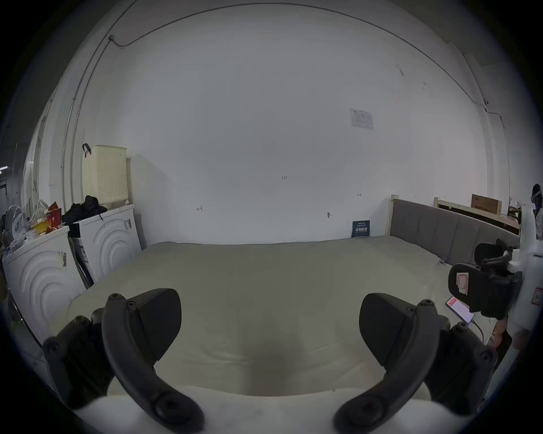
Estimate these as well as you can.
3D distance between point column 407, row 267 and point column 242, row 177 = 1172 millimetres
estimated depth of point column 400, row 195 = 1159 millimetres
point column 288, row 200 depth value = 1141 millimetres
